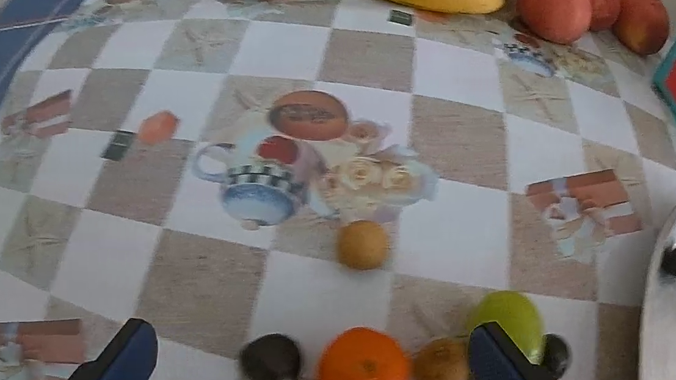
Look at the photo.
**For a robot that picked up the green pear, which way would it carry it to reach the dark avocado, left or right in the frame?**
left

**Moving the lone kiwi toward the green pear: up or down, as seen in the picture?**
down

**Considering the location of the dark avocado at (272, 362), what displacement along the camera's left/right, up/down and forward/back would the lone kiwi at (362, 244) need to reach it? (in inches) Roughly is fine.**
left 2 / down 2 / back 1

**For grasp planning: is the width of the lone kiwi less than 0.4 inches? Answer yes or no.**
no

